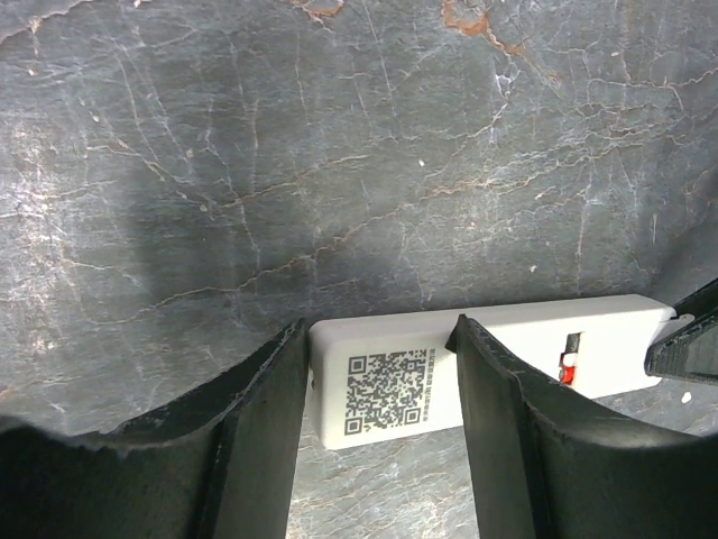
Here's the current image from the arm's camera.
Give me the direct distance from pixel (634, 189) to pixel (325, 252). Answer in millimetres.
~131 mm

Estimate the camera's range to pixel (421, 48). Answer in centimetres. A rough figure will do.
~14 cm

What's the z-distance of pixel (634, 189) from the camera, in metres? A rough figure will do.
~0.19 m

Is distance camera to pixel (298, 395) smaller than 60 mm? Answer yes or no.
no

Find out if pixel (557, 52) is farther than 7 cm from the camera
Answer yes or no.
yes

